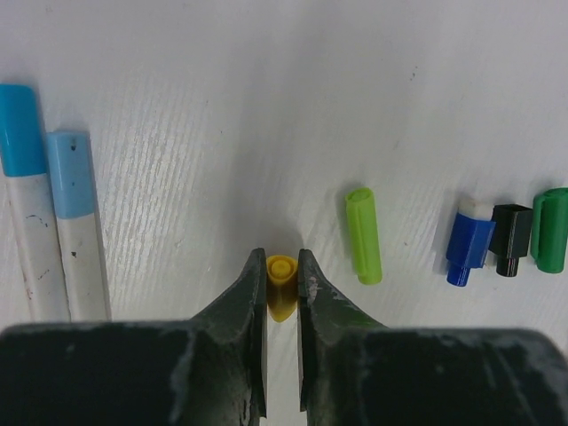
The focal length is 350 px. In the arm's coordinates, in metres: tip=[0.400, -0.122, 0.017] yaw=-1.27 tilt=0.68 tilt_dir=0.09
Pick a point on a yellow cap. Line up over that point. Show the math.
Yellow cap: at (280, 266)
Where the gripper would land: (283, 257)
Error right in the picture ~ -0.003 m
Error up in the picture ~ 0.000 m
Picture right, in the arm's axes = (cos(yaw), sin(yaw)) = (cos(-1.27), sin(-1.27)) = (0.296, -0.955)
Picture up, in the arm's axes = (-sin(yaw), cos(yaw)) = (0.955, 0.296)
Move = error right * picture right + error up * picture up = -0.003 * (0.296, -0.955) + 0.000 * (0.955, 0.296) = (-0.001, 0.003) m
Goal = tip + move = (0.400, -0.122) + (-0.001, 0.003) = (0.399, -0.119) m
Distance to move = sqrt((-0.001)**2 + 0.003**2) = 0.003 m
Lined up to begin with (within 0.02 m)? 0.003 < 0.02, so yes
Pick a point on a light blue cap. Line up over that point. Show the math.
Light blue cap: at (67, 146)
Where the gripper would land: (283, 257)
Error right in the picture ~ -0.076 m
Error up in the picture ~ 0.048 m
Picture right, in the arm's axes = (cos(yaw), sin(yaw)) = (cos(-1.27), sin(-1.27)) = (0.296, -0.955)
Picture up, in the arm's axes = (-sin(yaw), cos(yaw)) = (0.955, 0.296)
Move = error right * picture right + error up * picture up = -0.076 * (0.296, -0.955) + 0.048 * (0.955, 0.296) = (0.023, 0.087) m
Goal = tip + move = (0.400, -0.122) + (0.023, 0.087) = (0.423, -0.035) m
Distance to move = sqrt(0.023**2 + 0.087**2) = 0.090 m
Lined up to begin with (within 0.02 m)? 0.090 >= 0.02, so no
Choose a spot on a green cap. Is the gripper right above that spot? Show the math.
Green cap: at (361, 216)
Where the gripper would land: (283, 257)
Error right in the picture ~ 0.032 m
Error up in the picture ~ 0.017 m
Picture right, in the arm's axes = (cos(yaw), sin(yaw)) = (cos(-1.27), sin(-1.27)) = (0.296, -0.955)
Picture up, in the arm's axes = (-sin(yaw), cos(yaw)) = (0.955, 0.296)
Move = error right * picture right + error up * picture up = 0.032 * (0.296, -0.955) + 0.017 * (0.955, 0.296) = (0.026, -0.026) m
Goal = tip + move = (0.400, -0.122) + (0.026, -0.026) = (0.426, -0.148) m
Distance to move = sqrt(0.026**2 + (-0.026)**2) = 0.037 m
Lined up (within 0.02 m)? 0.037 >= 0.02, so no
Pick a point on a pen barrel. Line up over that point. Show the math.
Pen barrel: at (30, 195)
Where the gripper would land: (283, 257)
Error right in the picture ~ -0.092 m
Error up in the picture ~ 0.031 m
Picture right, in the arm's axes = (cos(yaw), sin(yaw)) = (cos(-1.27), sin(-1.27)) = (0.296, -0.955)
Picture up, in the arm's axes = (-sin(yaw), cos(yaw)) = (0.955, 0.296)
Move = error right * picture right + error up * picture up = -0.092 * (0.296, -0.955) + 0.031 * (0.955, 0.296) = (0.002, 0.097) m
Goal = tip + move = (0.400, -0.122) + (0.002, 0.097) = (0.402, -0.025) m
Distance to move = sqrt(0.002**2 + 0.097**2) = 0.097 m
Lined up to begin with (within 0.02 m)? 0.097 >= 0.02, so no
